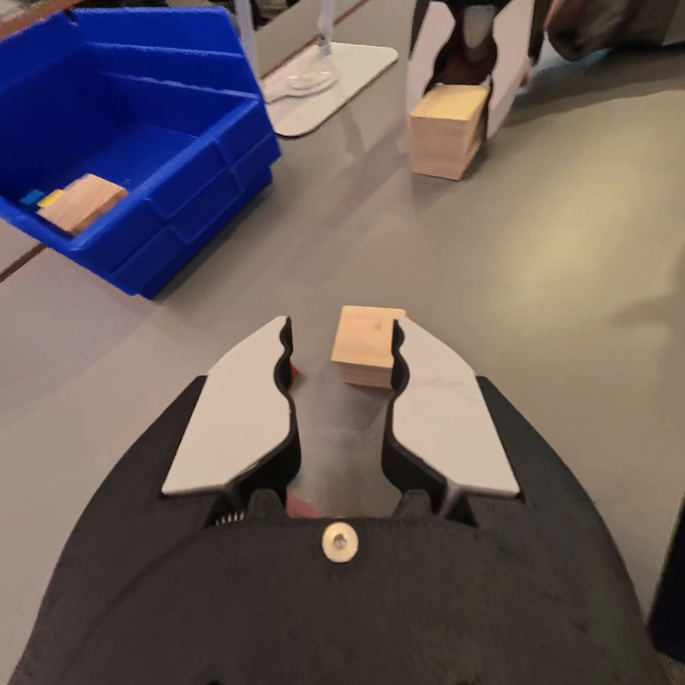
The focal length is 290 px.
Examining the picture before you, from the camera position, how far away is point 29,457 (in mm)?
216

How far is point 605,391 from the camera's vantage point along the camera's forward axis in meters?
0.169

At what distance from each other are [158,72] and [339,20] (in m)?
0.402

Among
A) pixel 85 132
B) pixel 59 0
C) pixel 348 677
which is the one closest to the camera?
pixel 348 677

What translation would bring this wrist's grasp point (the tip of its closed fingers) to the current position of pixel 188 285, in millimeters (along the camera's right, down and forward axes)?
(-146, -43, 129)

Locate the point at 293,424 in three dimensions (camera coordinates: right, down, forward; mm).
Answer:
(-13, 21, 75)

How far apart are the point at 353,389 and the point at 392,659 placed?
0.159 metres

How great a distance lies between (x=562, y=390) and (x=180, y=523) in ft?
0.662

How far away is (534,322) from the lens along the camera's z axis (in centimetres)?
19.5

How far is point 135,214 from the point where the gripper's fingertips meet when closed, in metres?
0.189

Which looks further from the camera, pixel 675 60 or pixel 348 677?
pixel 675 60

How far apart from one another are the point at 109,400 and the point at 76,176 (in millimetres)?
315

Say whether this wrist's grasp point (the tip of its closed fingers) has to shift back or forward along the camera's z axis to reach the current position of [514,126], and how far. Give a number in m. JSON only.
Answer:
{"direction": "forward", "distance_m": 0.150}

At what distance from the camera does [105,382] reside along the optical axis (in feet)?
0.775

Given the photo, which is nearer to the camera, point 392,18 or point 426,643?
point 426,643

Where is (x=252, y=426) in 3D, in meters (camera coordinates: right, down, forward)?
(-0.023, 0.022, 0.074)

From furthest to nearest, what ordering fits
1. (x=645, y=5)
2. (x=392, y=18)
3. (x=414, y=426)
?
1. (x=392, y=18)
2. (x=645, y=5)
3. (x=414, y=426)

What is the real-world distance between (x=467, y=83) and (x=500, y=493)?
1.258 ft

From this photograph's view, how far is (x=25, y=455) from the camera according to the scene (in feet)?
0.714

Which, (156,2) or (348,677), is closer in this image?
(348,677)

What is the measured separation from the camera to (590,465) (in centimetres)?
15.4

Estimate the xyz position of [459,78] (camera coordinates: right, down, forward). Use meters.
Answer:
(0.117, -0.265, 0.288)

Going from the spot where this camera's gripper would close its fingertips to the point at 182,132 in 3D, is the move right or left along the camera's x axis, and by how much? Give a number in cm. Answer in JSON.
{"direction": "left", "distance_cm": 19.6}

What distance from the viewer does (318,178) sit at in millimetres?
312

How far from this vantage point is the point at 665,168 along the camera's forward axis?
23.4 centimetres

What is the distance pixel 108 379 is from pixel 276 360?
8.73 inches

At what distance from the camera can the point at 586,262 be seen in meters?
0.209
